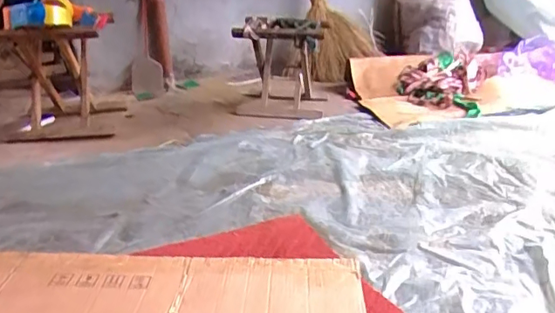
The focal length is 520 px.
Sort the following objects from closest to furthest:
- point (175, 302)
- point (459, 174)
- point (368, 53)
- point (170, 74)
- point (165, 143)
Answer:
point (175, 302) → point (459, 174) → point (165, 143) → point (170, 74) → point (368, 53)

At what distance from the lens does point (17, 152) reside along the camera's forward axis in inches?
58.24

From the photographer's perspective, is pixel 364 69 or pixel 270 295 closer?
pixel 270 295

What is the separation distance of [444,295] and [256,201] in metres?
0.469

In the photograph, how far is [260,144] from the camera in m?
1.498

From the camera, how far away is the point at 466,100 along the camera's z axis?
5.812 ft

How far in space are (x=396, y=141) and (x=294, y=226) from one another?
0.557 metres

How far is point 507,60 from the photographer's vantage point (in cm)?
186.0

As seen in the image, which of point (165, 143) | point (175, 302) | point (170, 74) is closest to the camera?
point (175, 302)

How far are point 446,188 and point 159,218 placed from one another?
0.676 metres

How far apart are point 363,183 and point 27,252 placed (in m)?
0.747

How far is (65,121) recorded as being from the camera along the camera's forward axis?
1.656 m

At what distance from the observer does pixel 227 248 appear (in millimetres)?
1030

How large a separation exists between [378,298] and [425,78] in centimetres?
112.6

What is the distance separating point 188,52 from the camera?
6.700ft

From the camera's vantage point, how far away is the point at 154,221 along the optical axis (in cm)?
110.2

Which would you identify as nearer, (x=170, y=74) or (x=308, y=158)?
(x=308, y=158)

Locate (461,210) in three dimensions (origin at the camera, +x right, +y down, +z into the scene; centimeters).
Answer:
(41.2, 12.0, 115.8)

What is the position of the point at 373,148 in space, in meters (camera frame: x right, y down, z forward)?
(0.276, -0.024, 1.494)

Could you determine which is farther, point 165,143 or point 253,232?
point 165,143

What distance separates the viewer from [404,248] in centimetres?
100.8

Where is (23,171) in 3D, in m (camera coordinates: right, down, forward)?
(-0.666, 0.040, 1.352)

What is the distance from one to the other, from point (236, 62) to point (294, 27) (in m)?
0.455
